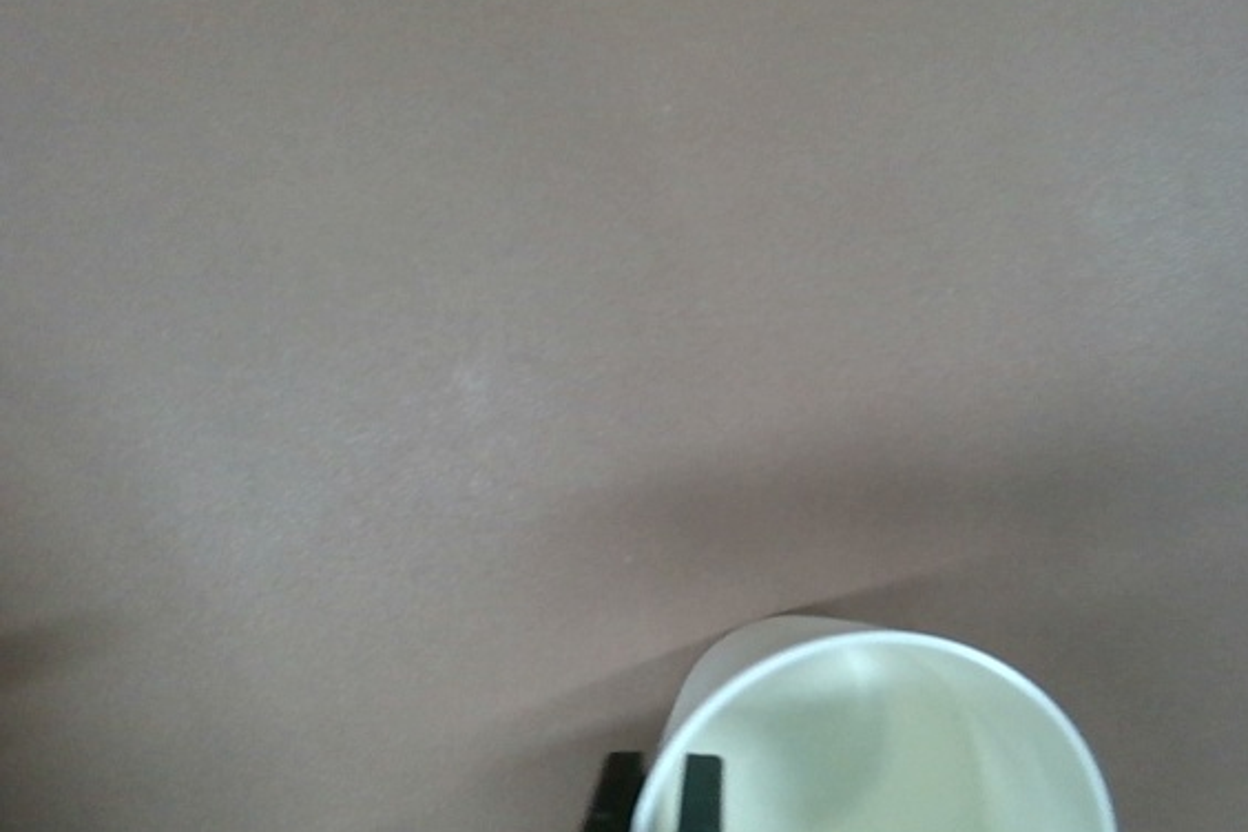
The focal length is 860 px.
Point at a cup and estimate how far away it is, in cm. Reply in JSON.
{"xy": [877, 746], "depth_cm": 21.4}
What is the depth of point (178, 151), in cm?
20.3
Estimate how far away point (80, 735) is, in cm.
20.6
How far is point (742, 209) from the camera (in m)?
0.21
